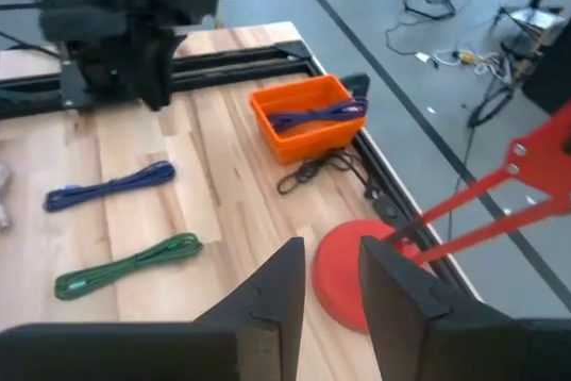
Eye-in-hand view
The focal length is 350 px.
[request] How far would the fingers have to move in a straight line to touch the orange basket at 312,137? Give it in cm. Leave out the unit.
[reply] 40.0
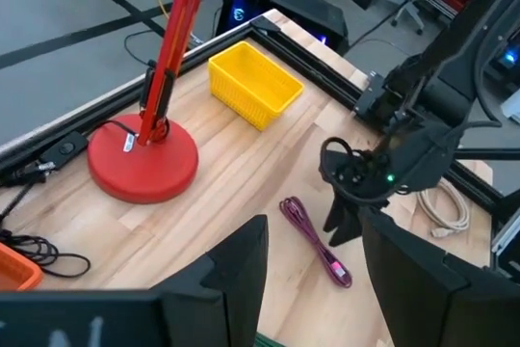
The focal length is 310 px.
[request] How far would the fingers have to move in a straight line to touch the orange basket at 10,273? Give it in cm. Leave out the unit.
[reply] 36.0
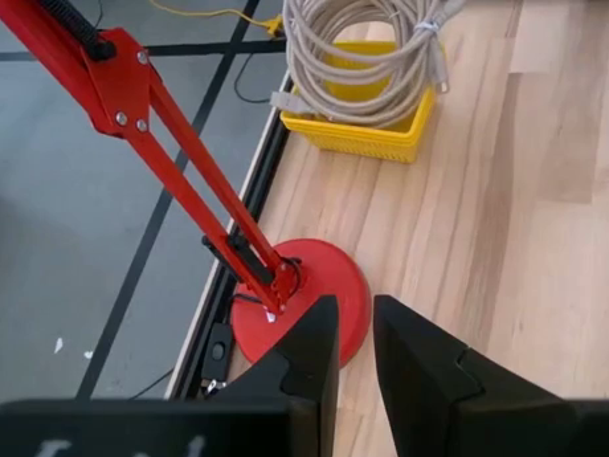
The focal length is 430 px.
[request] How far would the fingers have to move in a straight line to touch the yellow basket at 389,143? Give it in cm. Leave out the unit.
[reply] 34.2
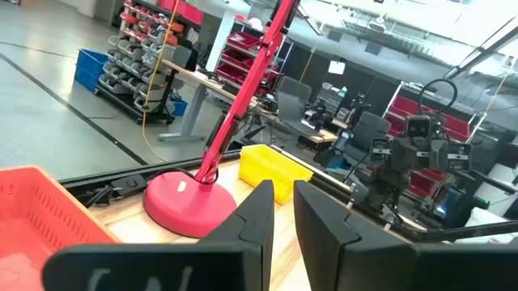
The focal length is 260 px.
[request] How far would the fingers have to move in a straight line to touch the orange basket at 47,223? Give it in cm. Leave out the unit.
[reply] 26.4
